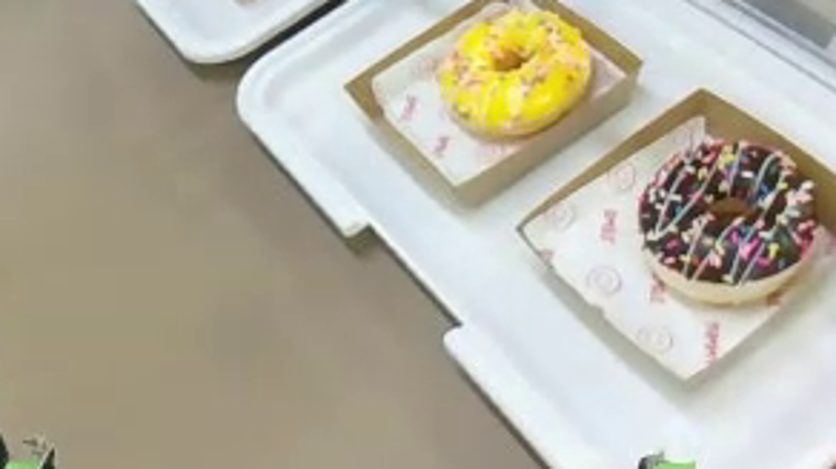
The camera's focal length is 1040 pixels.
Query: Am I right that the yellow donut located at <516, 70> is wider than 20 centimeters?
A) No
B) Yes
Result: A
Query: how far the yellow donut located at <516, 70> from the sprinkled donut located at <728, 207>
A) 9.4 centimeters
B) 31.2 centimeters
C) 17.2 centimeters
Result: C
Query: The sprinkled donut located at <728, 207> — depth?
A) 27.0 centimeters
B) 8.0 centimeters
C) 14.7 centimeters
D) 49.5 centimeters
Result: D
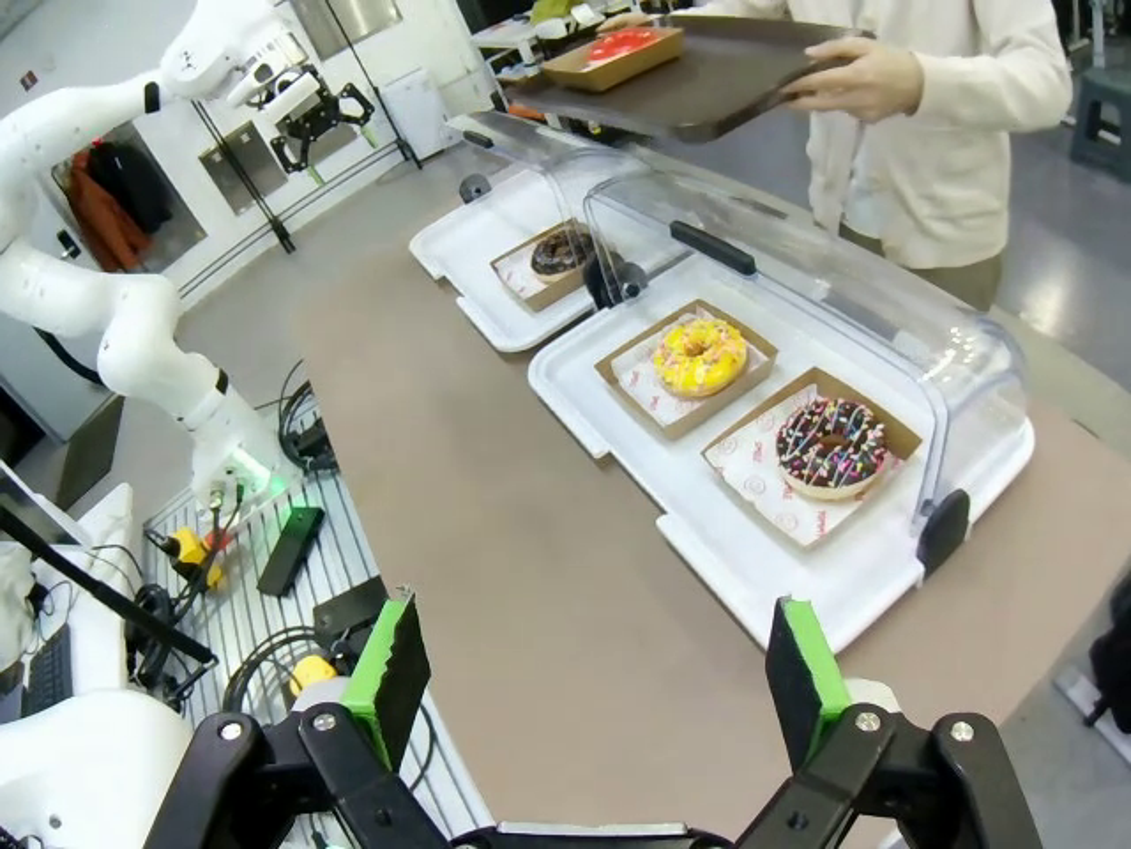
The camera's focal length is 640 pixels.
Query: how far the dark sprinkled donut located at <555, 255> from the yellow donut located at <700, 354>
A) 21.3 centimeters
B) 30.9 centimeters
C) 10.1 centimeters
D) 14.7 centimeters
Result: B
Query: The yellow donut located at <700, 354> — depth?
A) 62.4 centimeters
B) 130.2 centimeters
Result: A
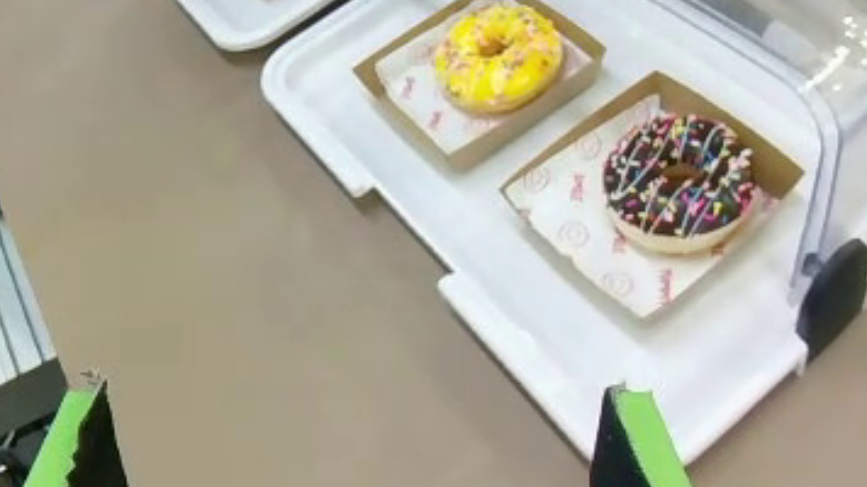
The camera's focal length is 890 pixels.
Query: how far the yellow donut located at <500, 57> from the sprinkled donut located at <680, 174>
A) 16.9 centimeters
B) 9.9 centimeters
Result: A
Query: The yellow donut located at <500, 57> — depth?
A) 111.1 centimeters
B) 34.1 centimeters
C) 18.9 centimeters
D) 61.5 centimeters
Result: D
